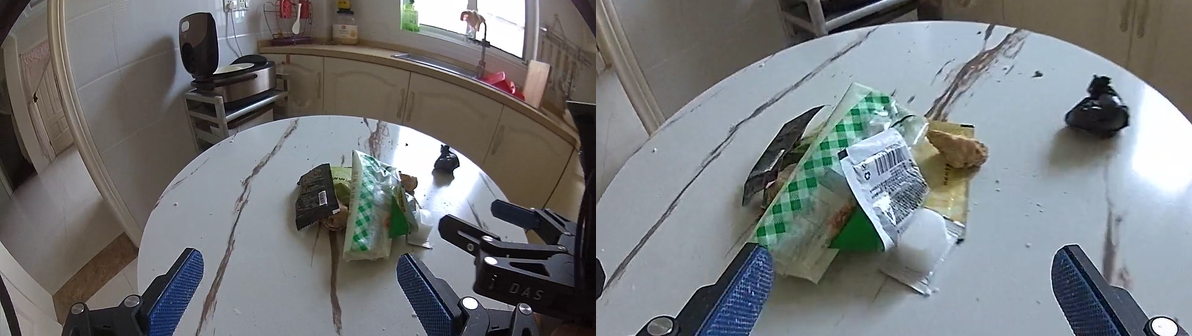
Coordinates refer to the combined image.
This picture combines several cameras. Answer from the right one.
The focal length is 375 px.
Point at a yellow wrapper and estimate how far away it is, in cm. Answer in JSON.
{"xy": [946, 191], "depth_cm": 24.0}
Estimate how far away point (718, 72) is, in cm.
103.6
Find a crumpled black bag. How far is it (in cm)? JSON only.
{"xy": [1096, 114], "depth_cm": 24.3}
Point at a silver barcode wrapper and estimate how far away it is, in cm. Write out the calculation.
Location: (889, 182)
Endpoints: (864, 140), (908, 219)
Apparent span = sqrt((908 - 864)**2 + (219 - 140)**2) = 90 px
Physical span ~ 4.9 cm
Distance from the camera = focal length * physical span / apparent span = 375 * 4.9 / 90 = 20.4 cm
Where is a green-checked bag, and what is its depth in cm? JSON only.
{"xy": [823, 182], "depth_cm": 20.1}
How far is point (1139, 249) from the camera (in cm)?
18.1
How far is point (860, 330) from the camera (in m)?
0.175
